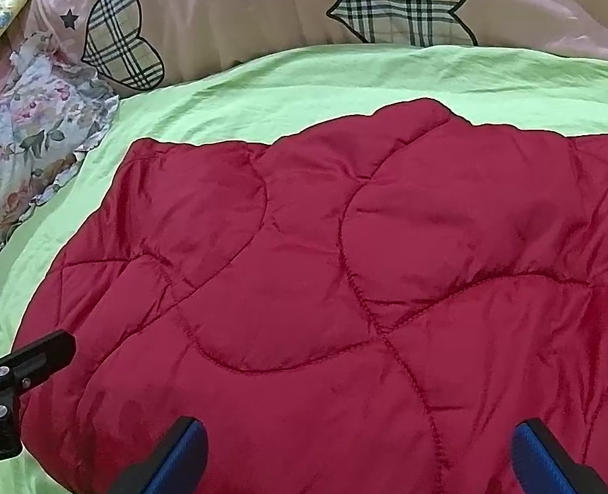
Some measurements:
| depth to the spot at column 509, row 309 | 16 centimeters |
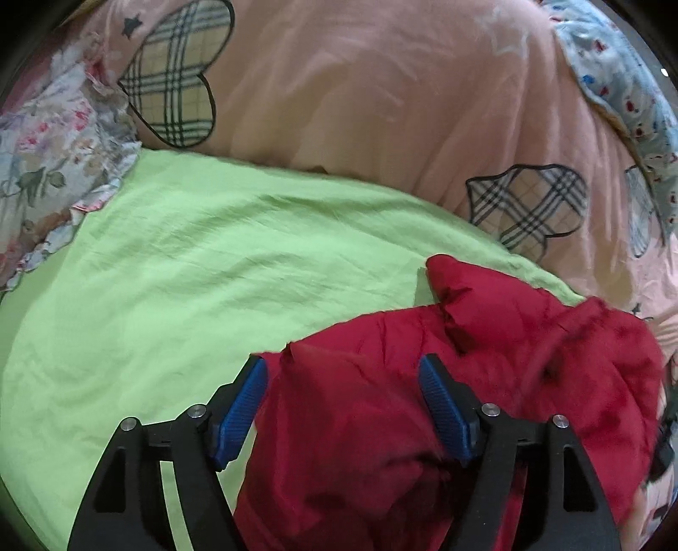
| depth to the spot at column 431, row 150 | 21 centimeters |
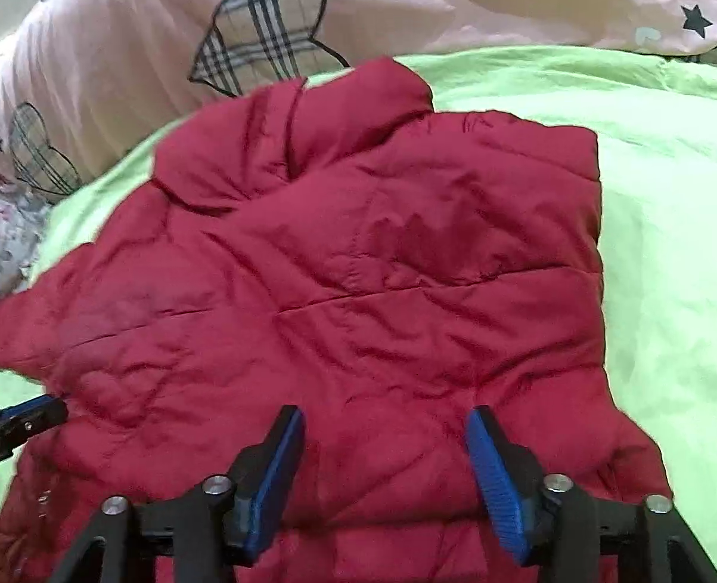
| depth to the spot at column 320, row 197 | 18 centimeters |
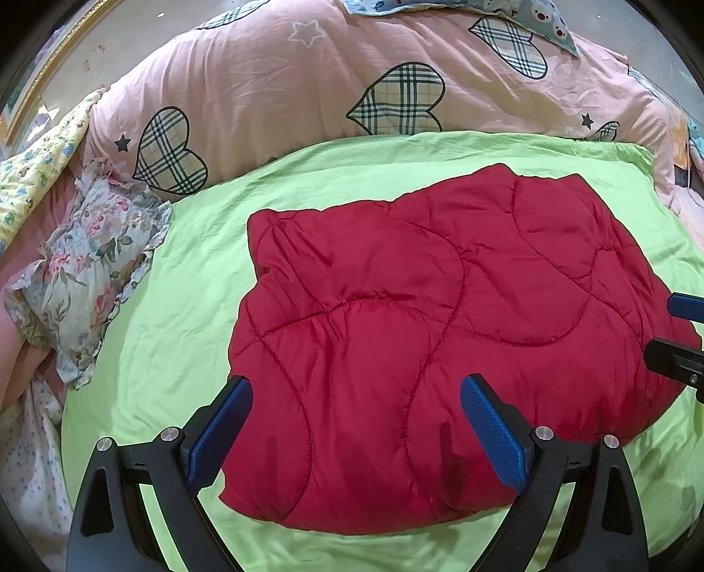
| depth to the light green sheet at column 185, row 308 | 35 centimeters |
